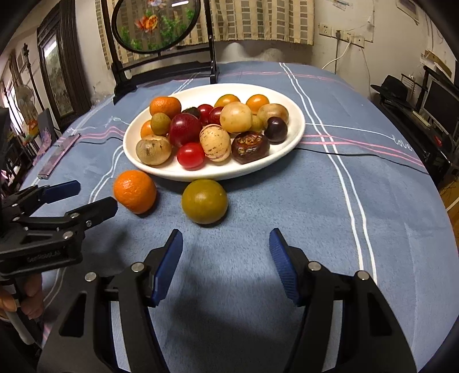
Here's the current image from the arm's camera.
Looking at this photo, is the yellow-green smooth round citrus fruit at (x=204, y=198) or the white oval plate farther from where the picture was taken?

The white oval plate is further.

Width of the yellow-green smooth round citrus fruit at (x=204, y=198) please.

Looks like 39 millimeters.

